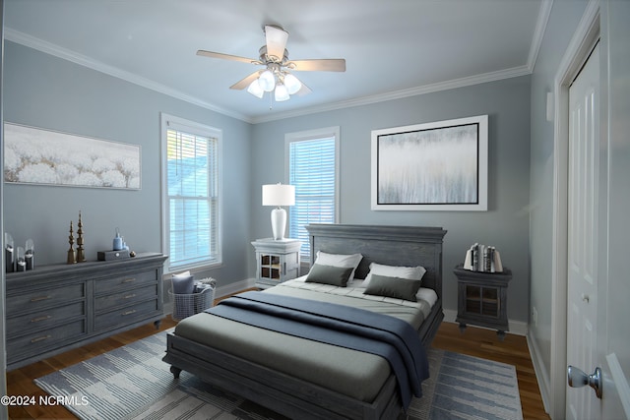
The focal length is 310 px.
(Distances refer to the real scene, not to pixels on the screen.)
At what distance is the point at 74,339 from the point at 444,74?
15.1 feet

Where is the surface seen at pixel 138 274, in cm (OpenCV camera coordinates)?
(-191, 70, 333)

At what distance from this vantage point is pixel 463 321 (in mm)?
3277

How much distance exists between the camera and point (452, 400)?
2.21 meters

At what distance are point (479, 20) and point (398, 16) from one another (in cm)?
68

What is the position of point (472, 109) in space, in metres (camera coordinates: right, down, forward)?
(1.83, -1.16, 3.56)

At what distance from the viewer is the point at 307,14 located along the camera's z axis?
7.93ft

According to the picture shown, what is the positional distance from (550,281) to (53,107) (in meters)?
4.52

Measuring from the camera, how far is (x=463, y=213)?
361 centimetres

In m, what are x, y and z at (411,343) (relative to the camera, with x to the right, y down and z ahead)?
(0.68, 0.94, 2.15)

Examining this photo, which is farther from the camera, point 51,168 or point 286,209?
point 286,209

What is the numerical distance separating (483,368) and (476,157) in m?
2.16

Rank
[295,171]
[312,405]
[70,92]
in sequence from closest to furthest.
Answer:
[312,405] < [70,92] < [295,171]

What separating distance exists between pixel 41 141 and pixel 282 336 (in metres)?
2.89

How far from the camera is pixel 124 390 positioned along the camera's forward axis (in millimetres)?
2314

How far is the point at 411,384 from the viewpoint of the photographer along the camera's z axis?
79.2 inches

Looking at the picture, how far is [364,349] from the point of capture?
1.92m

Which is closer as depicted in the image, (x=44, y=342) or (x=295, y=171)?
(x=44, y=342)

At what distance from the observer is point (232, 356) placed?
2107 mm

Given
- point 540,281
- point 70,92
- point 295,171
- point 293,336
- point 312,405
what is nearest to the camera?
point 312,405

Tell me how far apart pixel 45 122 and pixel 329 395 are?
136 inches

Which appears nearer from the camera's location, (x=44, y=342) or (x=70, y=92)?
(x=44, y=342)

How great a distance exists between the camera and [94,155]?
10.8ft
